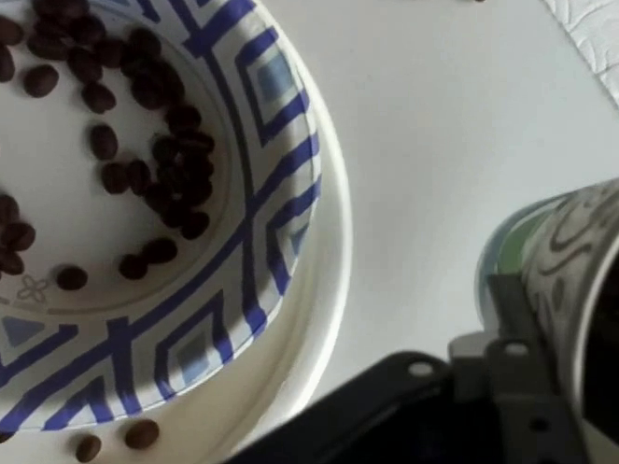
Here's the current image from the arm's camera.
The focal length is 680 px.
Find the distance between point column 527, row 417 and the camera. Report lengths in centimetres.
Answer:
9.6 cm
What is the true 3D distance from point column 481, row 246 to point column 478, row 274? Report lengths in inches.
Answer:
0.9 in
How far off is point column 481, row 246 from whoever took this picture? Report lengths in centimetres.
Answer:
26.6 cm
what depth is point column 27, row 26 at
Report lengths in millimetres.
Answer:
225 mm
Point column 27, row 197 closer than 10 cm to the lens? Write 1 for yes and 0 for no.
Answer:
0
